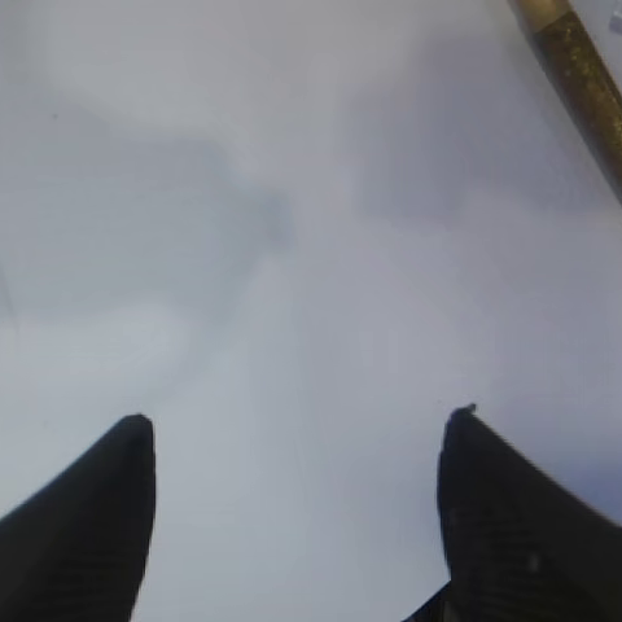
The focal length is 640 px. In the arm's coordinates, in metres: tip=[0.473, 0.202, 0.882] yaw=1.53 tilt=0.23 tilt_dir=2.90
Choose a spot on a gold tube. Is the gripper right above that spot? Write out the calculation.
Gold tube: pixel (575, 68)
Where the gripper would land: (280, 330)
Offset right in the picture ≈ 0.098 m
Offset up in the picture ≈ 0.092 m
Picture right, in the arm's axes = (cos(yaw), sin(yaw)) = (cos(1.53), sin(1.53)) = (0.041, 0.999)
Picture up, in the arm's axes = (-sin(yaw), cos(yaw)) = (-0.999, 0.041)
Move = offset right * picture right + offset up * picture up = 0.098 * (0.041, 0.999) + 0.092 * (-0.999, 0.041) = (-0.088, 0.102) m
New position = tip + move = (0.473, 0.202) + (-0.088, 0.102) = (0.385, 0.304) m
Length of the move = sqrt((-0.088)^2 + 0.102^2) = 0.135 m
Lined up (within 0.02 m)? 0.135 >= 0.02, so no
